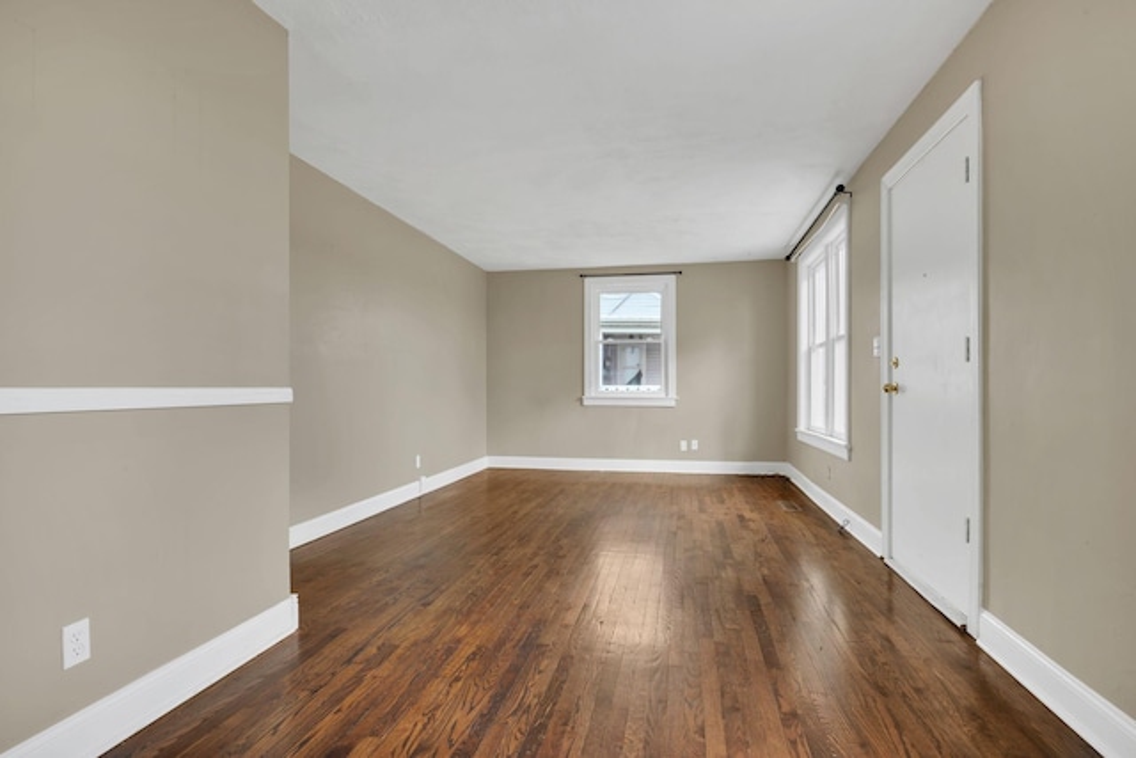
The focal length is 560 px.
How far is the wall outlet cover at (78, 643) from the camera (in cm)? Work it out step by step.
Edges: (86, 617), (64, 669)
True span ≈ 15.4 cm
Apparent span = sqrt((86 - 64)^2 + (669 - 617)^2) = 56 px
Depth = focal length * true span / apparent span = 560 * 15.4 / 56 = 154.0 cm
